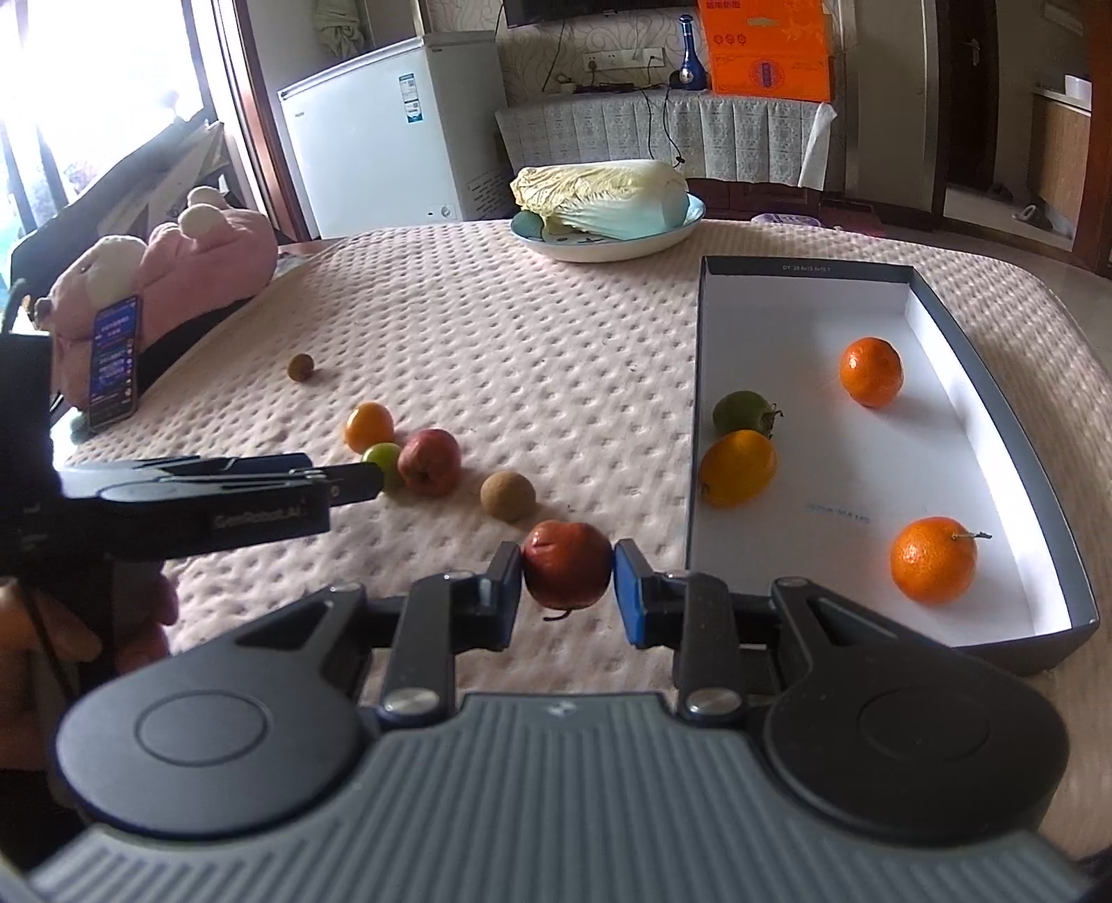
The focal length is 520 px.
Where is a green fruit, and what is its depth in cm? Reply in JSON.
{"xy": [747, 409], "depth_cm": 25.1}
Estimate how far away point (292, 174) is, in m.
2.052
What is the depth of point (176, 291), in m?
0.478
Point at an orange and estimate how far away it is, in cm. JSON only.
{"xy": [870, 371], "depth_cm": 25.1}
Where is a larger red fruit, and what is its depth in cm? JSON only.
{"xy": [569, 559], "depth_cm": 12.5}
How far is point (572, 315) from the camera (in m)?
0.408
